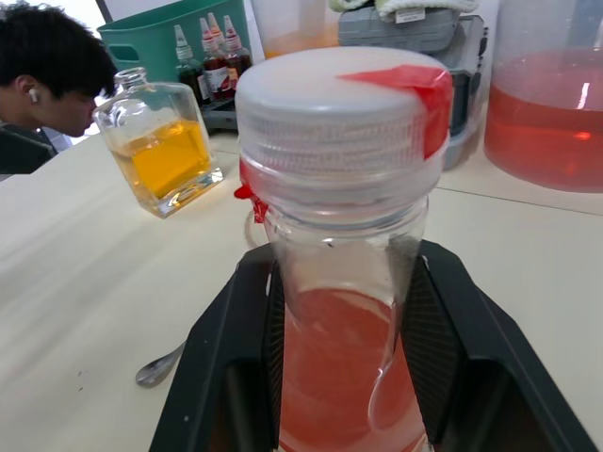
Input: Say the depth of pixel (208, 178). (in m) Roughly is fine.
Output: 0.42 meters
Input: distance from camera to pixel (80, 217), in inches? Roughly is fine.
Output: 17 inches
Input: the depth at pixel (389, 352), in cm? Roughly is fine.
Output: 8 centimeters
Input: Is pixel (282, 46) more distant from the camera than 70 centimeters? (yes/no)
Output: no
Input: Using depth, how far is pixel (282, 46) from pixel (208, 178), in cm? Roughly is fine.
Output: 25 centimeters
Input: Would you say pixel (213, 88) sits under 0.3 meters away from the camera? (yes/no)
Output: no
